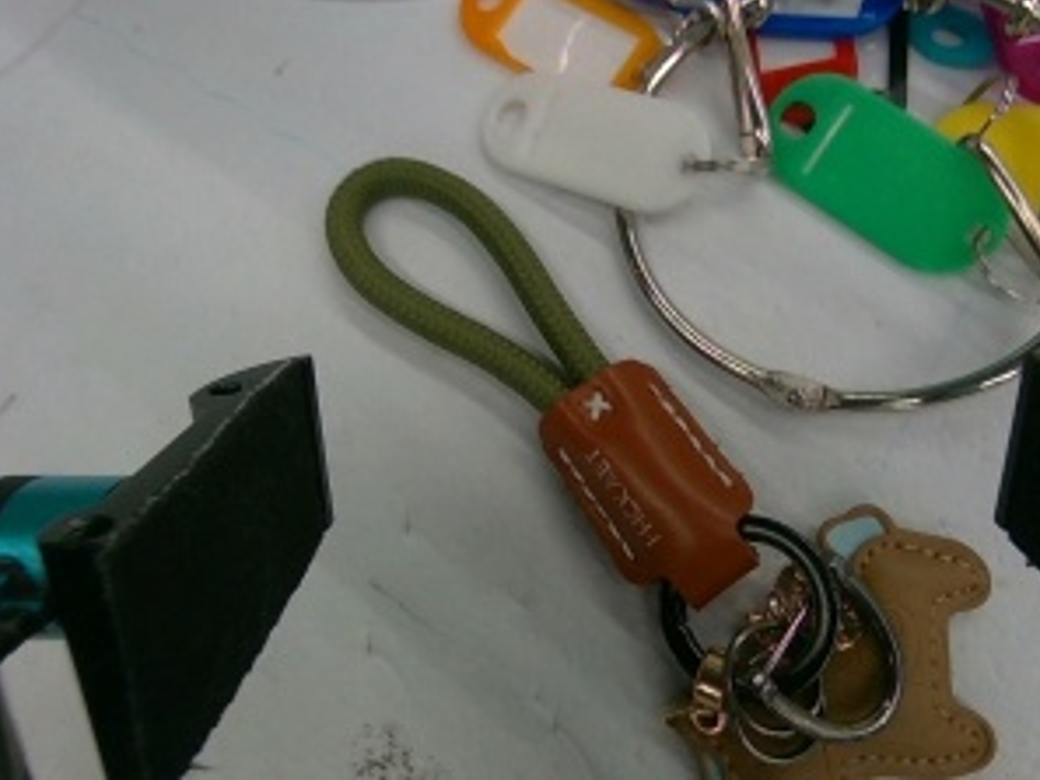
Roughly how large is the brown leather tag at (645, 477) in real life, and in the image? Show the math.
True size ≈ 3.8 cm
Edge pixels: (579, 389), (726, 585)
Size in the image = √((726 − 579)² + (585 − 389)²) = 245 px
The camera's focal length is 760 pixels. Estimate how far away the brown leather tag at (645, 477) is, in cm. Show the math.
Distance = focal length × true size / size in the image = 760 × 3.8 / 245 = 11.8 cm
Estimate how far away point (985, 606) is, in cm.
12.3
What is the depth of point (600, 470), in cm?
12.3
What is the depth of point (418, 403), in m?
0.141
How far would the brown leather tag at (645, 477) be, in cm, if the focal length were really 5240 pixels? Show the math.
Distance = focal length × true size / size in the image = 5240 × 3.8 / 245 = 81.3 cm
